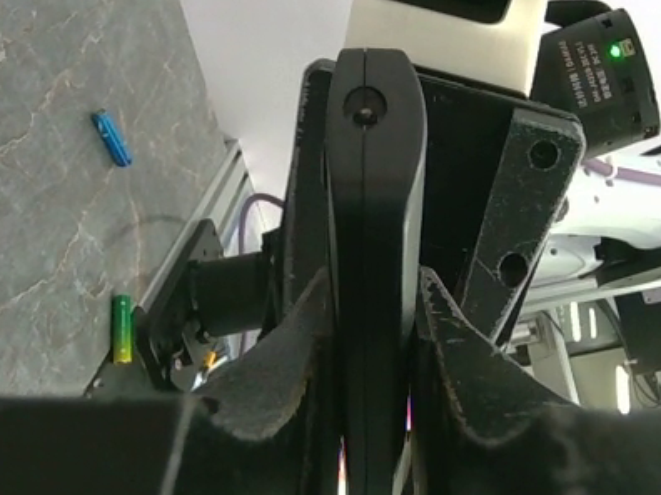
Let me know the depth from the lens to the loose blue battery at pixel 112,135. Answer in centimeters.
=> Roughly 45.8 centimeters.
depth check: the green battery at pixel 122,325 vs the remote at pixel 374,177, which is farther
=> The green battery.
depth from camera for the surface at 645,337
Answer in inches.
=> Roughly 39.3 inches.
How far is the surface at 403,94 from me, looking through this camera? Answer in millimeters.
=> Roughly 90 millimeters.
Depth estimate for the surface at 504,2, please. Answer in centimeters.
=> Roughly 17.7 centimeters.
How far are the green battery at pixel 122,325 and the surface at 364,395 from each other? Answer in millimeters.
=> Roughly 341 millimeters.
